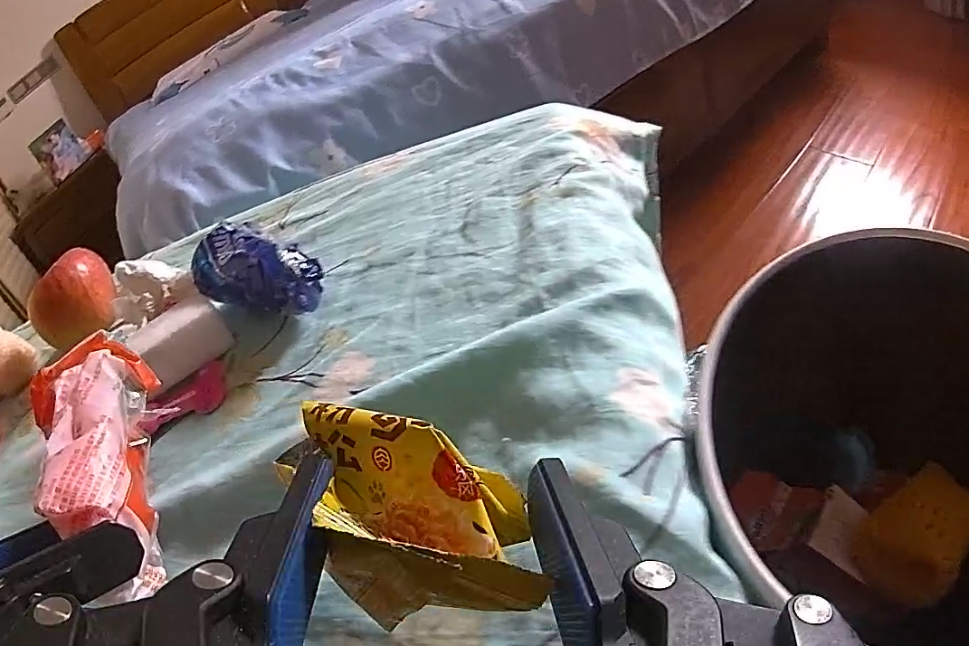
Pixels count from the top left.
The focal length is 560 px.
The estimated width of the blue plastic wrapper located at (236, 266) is 4.2 centimetres.
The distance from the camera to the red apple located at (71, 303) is 40.6 centimetres.
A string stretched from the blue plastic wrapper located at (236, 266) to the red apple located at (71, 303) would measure 21.6 centimetres.
